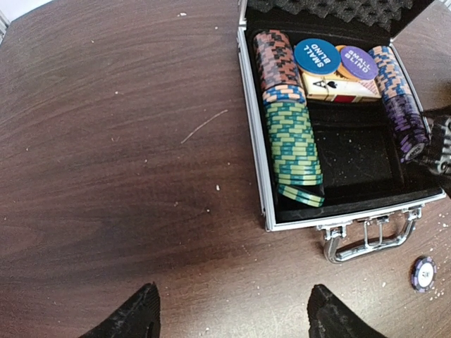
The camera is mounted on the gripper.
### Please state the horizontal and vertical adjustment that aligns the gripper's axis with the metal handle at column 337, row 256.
In gripper coordinates, pointing the fingers straight at the metal handle at column 337, row 256 calls for a shift of 9.2 centimeters right and 5.6 centimeters down.

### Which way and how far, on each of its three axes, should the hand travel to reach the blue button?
About 8.3 centimeters right, 11.1 centimeters up and 17.6 centimeters forward.

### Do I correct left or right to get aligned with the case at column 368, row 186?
It's right for the case at column 368, row 186.

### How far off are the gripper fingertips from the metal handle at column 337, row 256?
My estimate: 13.3 centimeters.

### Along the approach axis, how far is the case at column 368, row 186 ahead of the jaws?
12.4 centimeters or so.

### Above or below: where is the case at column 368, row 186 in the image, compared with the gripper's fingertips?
In the image, the case at column 368, row 186 is above the gripper's fingertips.

